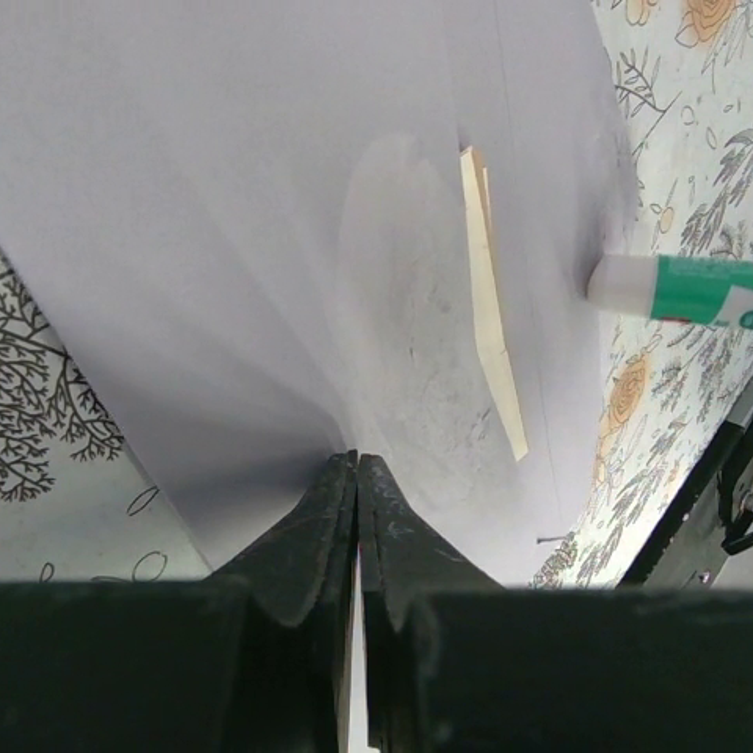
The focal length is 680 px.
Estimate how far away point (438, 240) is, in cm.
15.1
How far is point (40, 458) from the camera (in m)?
0.104
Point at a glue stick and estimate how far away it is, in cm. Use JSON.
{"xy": [673, 289], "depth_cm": 19.1}
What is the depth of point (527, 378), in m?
0.199
